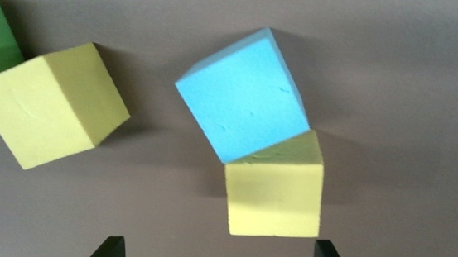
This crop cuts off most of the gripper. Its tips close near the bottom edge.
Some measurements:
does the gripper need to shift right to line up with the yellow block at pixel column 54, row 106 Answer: no
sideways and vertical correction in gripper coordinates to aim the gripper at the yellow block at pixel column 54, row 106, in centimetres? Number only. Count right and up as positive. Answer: (-10.6, 7.7)
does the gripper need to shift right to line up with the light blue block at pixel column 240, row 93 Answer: yes
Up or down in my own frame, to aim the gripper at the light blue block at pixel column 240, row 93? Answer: up
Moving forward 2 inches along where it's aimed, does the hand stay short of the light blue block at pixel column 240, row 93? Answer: no
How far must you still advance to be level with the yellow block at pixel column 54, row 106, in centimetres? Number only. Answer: 4.1
